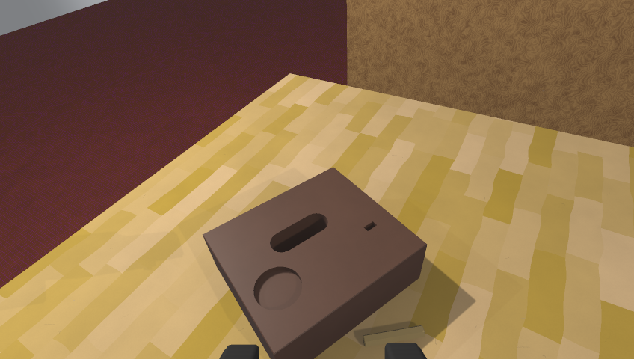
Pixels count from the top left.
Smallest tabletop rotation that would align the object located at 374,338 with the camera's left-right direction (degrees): 8
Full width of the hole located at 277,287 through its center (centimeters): 3
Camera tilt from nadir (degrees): 48
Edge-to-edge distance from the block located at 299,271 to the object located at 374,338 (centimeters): 1
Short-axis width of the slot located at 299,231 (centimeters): 2
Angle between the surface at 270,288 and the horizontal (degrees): 0
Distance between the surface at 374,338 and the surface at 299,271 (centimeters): 7
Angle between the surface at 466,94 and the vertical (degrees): 0
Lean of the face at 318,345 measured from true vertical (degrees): 0
